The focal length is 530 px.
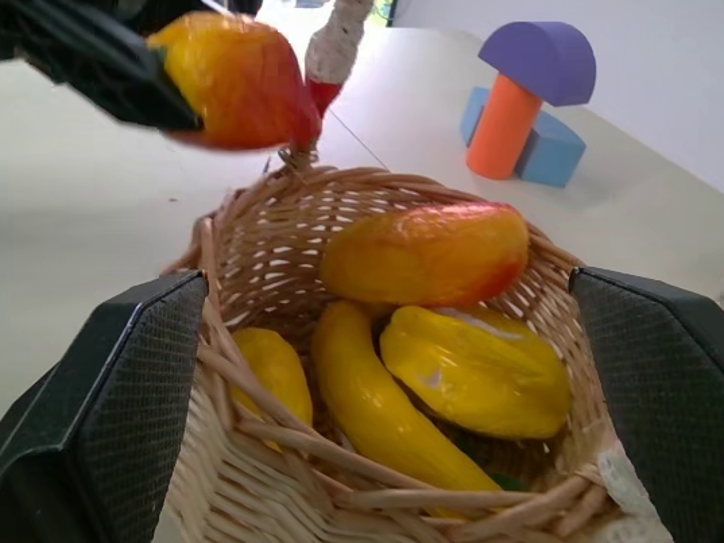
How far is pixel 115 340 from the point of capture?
6.7 centimetres

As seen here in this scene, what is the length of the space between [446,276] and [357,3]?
0.126m

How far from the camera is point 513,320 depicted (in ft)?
0.902

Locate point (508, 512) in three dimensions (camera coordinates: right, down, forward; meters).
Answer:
(0.037, 0.061, 0.137)

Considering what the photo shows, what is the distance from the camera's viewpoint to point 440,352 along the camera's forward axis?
0.244 meters

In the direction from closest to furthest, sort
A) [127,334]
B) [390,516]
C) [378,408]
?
[127,334]
[390,516]
[378,408]

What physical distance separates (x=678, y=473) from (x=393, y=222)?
198 mm

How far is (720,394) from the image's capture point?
0.212ft

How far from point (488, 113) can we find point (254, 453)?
436 millimetres

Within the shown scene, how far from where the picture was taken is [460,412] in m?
0.236

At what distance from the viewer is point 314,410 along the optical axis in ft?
0.844

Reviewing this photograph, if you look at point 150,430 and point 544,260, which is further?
point 544,260

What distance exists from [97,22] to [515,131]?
0.408 m

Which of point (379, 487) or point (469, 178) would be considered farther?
point (469, 178)

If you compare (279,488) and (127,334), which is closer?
(127,334)

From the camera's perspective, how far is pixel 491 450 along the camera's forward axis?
257 millimetres

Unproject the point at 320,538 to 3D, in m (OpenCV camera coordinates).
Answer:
(-0.011, 0.072, 0.145)

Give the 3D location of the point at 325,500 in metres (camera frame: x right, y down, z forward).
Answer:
(-0.009, 0.059, 0.138)

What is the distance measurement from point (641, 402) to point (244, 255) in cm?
18.5

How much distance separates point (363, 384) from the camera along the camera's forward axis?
0.789 feet

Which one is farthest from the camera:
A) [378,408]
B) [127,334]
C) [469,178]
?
[469,178]

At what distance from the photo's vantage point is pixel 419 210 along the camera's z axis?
0.867 feet

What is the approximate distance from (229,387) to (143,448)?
0.262 feet
